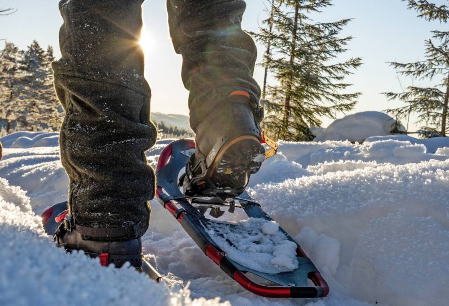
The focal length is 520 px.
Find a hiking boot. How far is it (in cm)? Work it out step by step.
Pixel: (225, 150)
Edge pixels: (206, 195), (248, 94)
Apparent size = sqrt((248 - 206)^2 + (195 - 94)^2) = 109 px
Actual size ≈ 22.7 cm
Depth = focal length * actual size / apparent size = 520 * 22.7 / 109 = 108.3 cm
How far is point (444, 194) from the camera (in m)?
1.057
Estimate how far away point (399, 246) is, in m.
0.970
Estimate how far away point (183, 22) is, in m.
1.122
